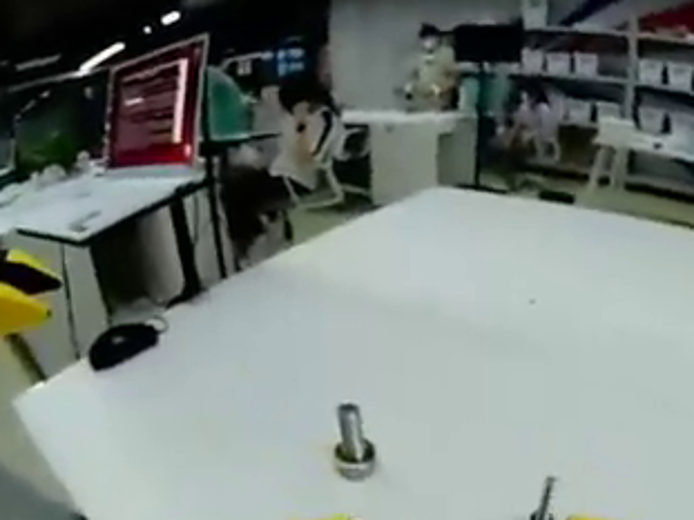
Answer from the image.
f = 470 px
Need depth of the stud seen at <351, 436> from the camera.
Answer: approx. 36.8 centimetres
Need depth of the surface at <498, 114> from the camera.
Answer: approx. 432.1 centimetres
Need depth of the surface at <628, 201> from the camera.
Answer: approx. 387.7 centimetres
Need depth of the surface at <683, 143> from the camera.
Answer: approx. 256.3 centimetres
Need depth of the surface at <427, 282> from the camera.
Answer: approx. 74.0 centimetres
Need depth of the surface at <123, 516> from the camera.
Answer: approx. 34.4 centimetres
